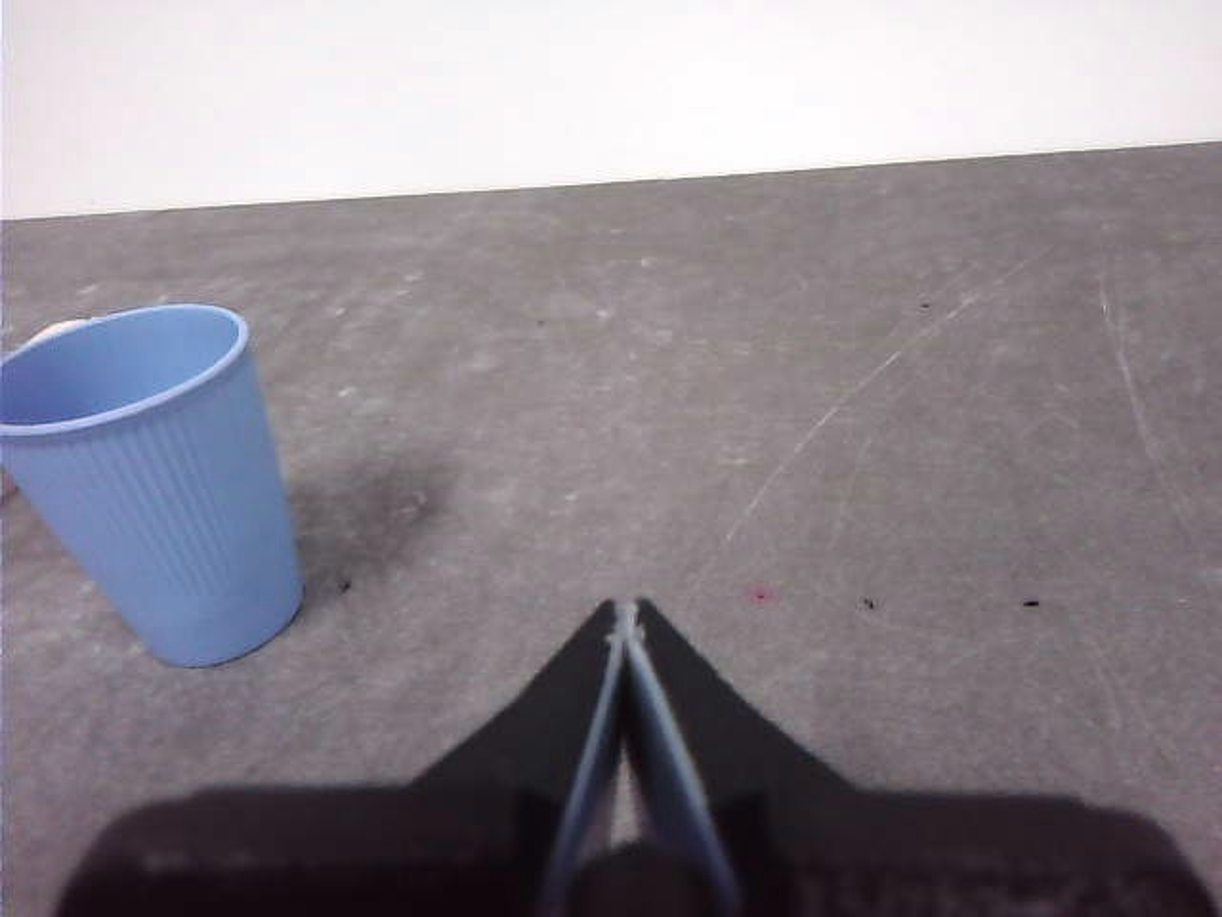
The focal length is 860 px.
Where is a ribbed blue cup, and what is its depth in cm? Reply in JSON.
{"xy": [138, 447], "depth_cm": 24.2}
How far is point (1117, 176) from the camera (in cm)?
61.8
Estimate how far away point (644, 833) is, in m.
0.100
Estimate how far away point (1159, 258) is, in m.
0.497
